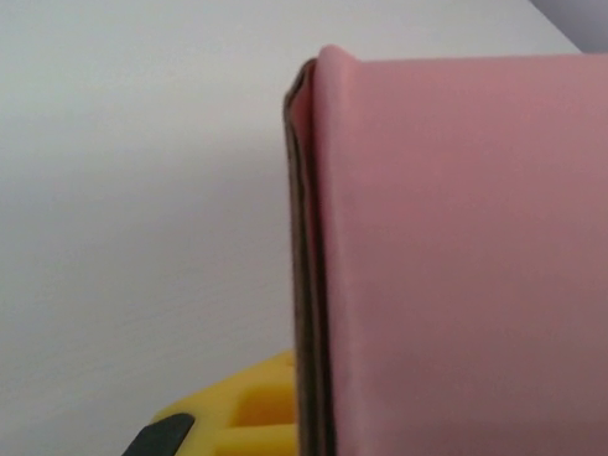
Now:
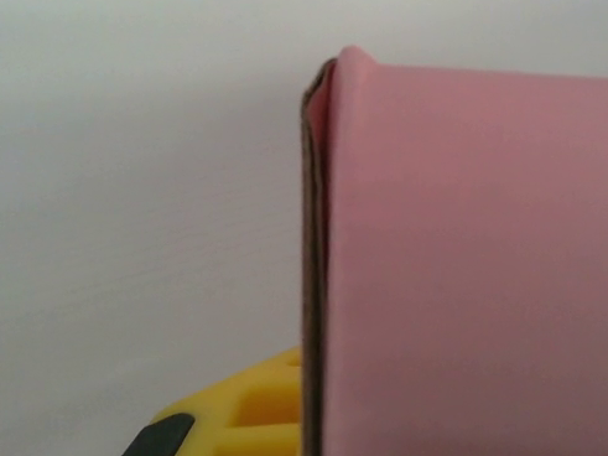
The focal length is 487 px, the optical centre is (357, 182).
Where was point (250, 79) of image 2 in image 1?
[166, 210]
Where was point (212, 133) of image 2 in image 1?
[126, 267]
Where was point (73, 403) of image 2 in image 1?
out of view
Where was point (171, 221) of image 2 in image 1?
[81, 361]
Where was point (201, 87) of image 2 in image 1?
[116, 223]
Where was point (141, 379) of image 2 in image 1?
out of view
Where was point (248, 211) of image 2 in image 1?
[161, 342]
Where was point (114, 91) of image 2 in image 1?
[28, 235]
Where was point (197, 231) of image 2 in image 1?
[108, 369]
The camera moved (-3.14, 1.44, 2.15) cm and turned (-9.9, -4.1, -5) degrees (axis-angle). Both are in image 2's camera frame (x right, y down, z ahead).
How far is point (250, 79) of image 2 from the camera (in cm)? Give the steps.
Match in image 1: (166, 210)
Lens distortion: small
Without the rotation = (166, 210) rotated by (9.9, 4.1, 5) degrees = (206, 111)
Disparity in x = 206 − 250 = -44 px
Pixels from centre = 206 − 357 = -151 px
Depth = (focal length × move right − pixels from centre × move ahead) / disparity = (487 × (-3.14) − (-151) × 2.15) / (-44) = (-1529.18 − (-324.65)) / (-44) = -1204.53 / (-44) = 27.4 cm
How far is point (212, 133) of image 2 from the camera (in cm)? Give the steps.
Match in image 1: (126, 267)
Lens distortion: small
Without the rotation = (126, 267) rotated by (9.9, 4.1, 5) degrees = (167, 163)
Disparity in x = 167 − 212 = -45 px
Pixels from centre = 167 − 357 = -190 px
Depth = (focal length × move right − pixels from centre × move ahead) / disparity = (487 × (-3.14) − (-190) × 2.15) / (-45) = (-1529.18 − (-408.5)) / (-45) = -1120.68 / (-45) = 24.9 cm
